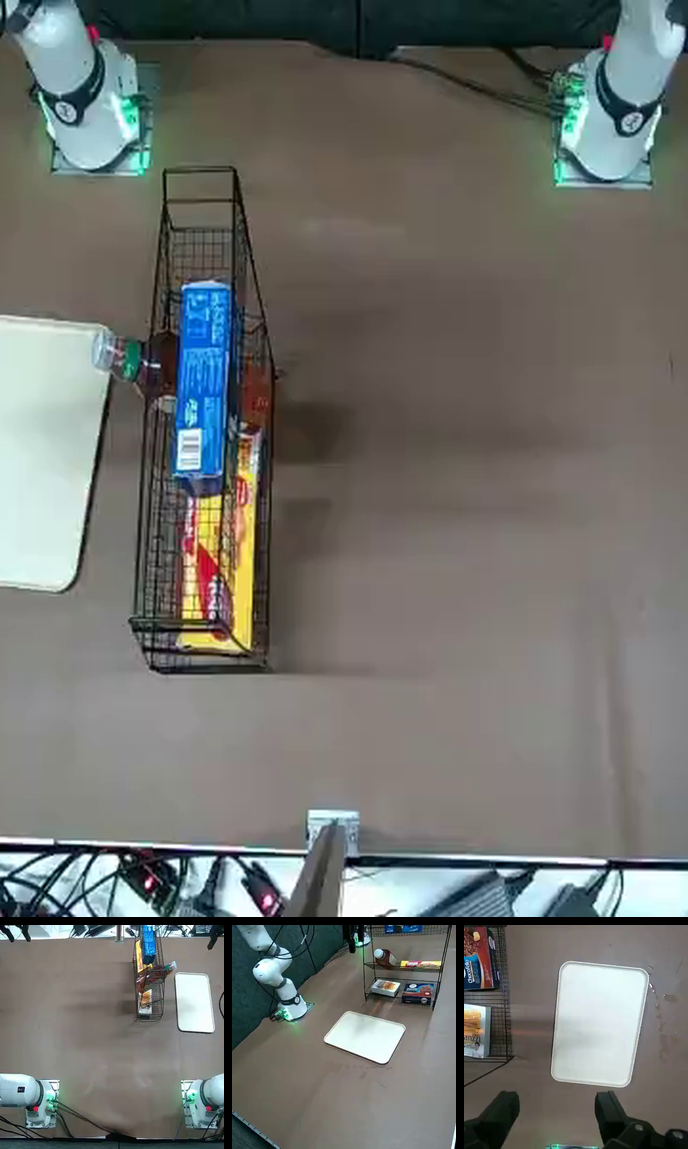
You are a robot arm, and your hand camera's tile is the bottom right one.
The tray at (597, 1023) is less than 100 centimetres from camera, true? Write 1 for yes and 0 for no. 1
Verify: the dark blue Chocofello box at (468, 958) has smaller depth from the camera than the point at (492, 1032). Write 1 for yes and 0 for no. 1
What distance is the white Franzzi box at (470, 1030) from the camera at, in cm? 52.0 centimetres
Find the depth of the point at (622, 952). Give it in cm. 53.2 centimetres
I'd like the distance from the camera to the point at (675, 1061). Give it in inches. 23.5 inches
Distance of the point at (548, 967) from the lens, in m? 0.537 metres
